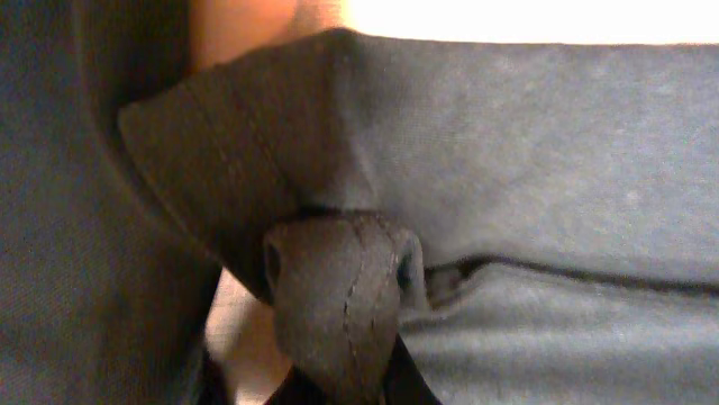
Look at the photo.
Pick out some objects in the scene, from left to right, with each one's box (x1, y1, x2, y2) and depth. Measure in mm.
dark gray fabric: [0, 0, 220, 405], 94 mm
dark gray fabric: [402, 264, 719, 404], 114 mm

